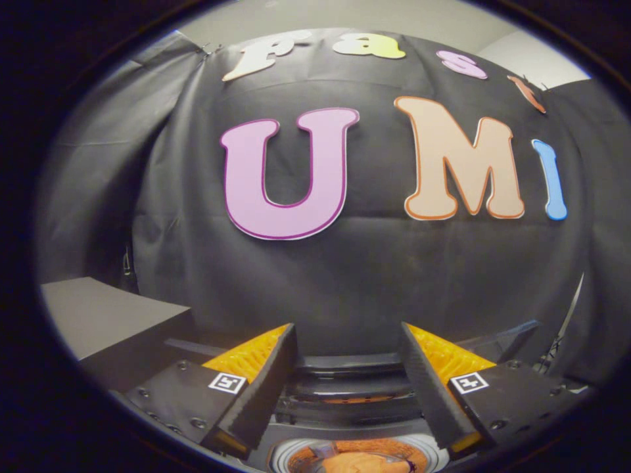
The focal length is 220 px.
Give me the range from the camera to the black cloth wall at pixel [350, 276]. Use cm. Leave out the unit. -> 39
How far is the point at [289, 216] located from the black cloth wall at pixel [350, 276] (cm)? Leave out the unit. -> 17
How far away from the viewer does the point at [220, 116] sit (cm)? Leave out the unit. -> 42
How far is the point at [311, 283] from where the picture was taken (cm)? Leave out the unit. -> 40
Tell me: the point at [385, 278] or the point at [174, 241], which is nearer the camera? -> point at [385, 278]
